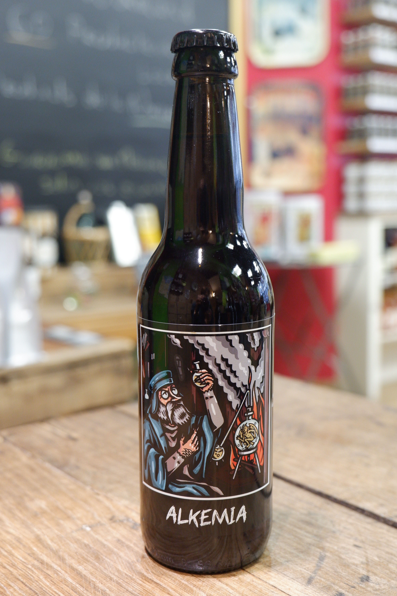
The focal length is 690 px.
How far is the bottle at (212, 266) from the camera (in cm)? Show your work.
Edges: (205, 30), (205, 570)
Physical span ≈ 24.5 cm
Span in pixels = 570 − 30 = 540 px
Depth = focal length × physical span ÷ span in pixels = 690 × 24.5 ÷ 540 = 31.3 cm
